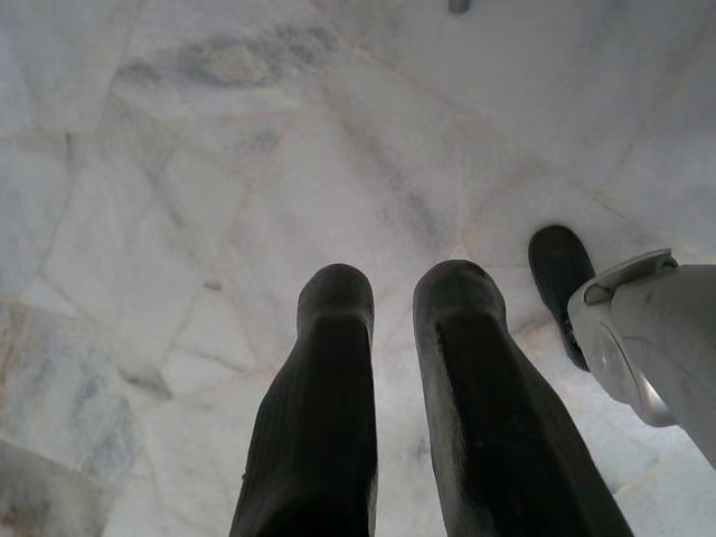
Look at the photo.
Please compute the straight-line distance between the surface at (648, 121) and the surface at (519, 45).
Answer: 6.9 inches
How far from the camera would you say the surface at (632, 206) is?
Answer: 21.6 inches
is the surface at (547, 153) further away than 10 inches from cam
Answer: yes
